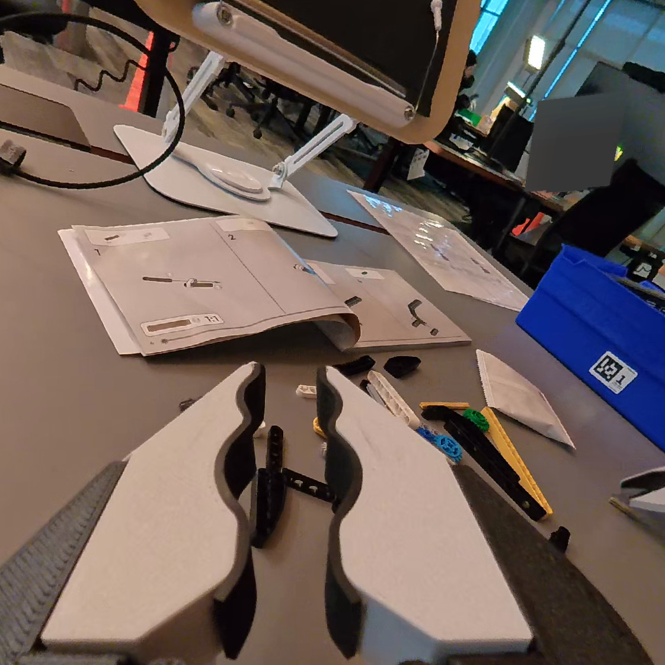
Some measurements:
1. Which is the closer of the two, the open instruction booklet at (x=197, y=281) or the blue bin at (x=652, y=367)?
the open instruction booklet
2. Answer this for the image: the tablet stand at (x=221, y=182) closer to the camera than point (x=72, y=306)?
no
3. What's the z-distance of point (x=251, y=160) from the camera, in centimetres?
69.0cm
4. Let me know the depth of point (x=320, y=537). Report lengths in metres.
0.208m
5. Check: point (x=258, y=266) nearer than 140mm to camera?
no
